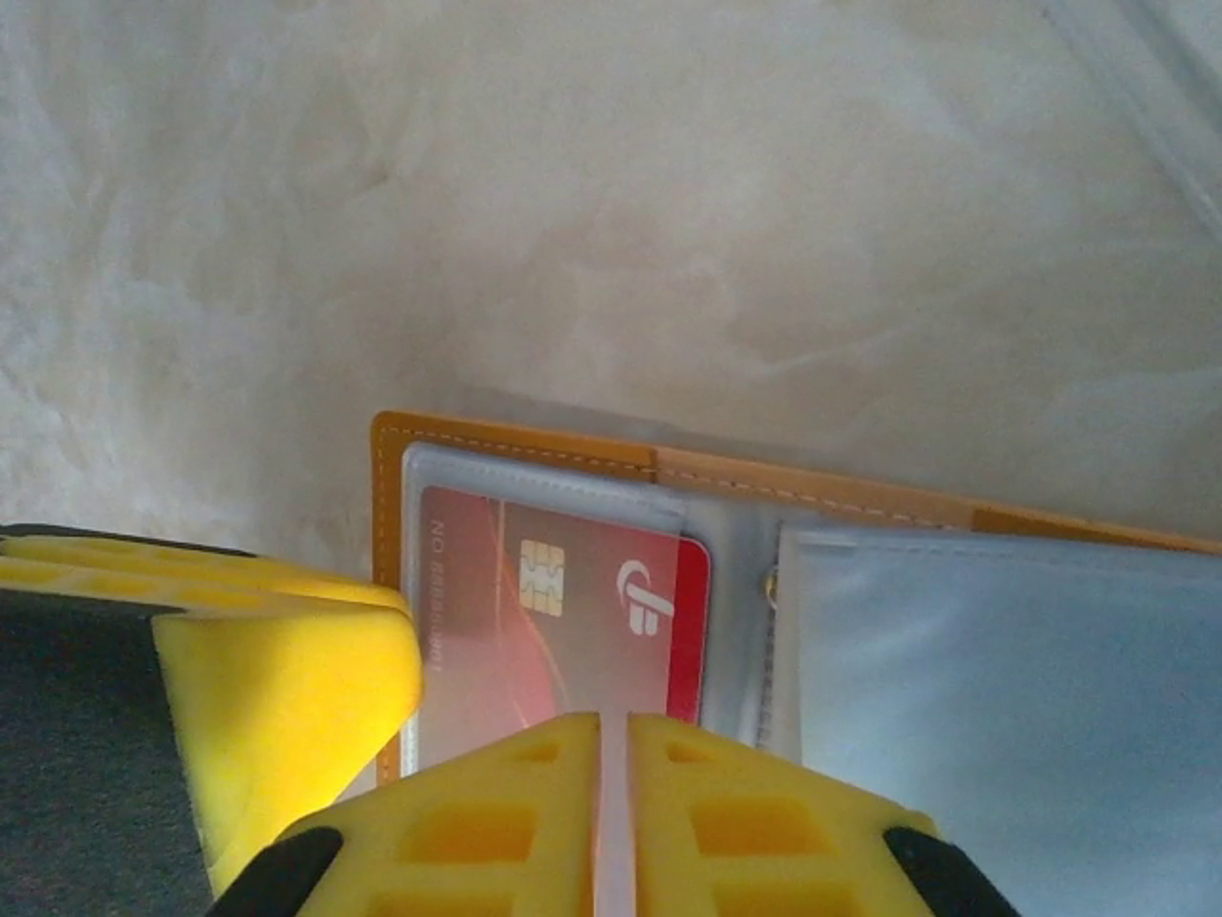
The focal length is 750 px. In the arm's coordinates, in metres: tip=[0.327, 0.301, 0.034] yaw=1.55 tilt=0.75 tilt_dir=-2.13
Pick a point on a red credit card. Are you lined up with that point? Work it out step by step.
Red credit card: pixel (548, 612)
Going straight down, the gripper lands at: (681, 711)
Error right in the picture ≈ -0.024 m
Error up in the picture ≈ 0.010 m
Picture right, in the arm's axes = (cos(yaw), sin(yaw)) = (cos(1.55), sin(1.55)) = (0.021, 1.000)
Picture up, in the arm's axes = (-sin(yaw), cos(yaw)) = (-1.000, 0.021)
Move = error right · picture right + error up · picture up = -0.024 · (0.021, 1.000) + 0.010 · (-1.000, 0.021) = (-0.011, -0.024) m
New position = tip + move = (0.327, 0.301) + (-0.011, -0.024) = (0.316, 0.277) m
Length of the move = √((-0.011)² + (-0.024)²) = 0.026 m
Lined up (within 0.02 m)? 0.026 ≥ 0.02, so no
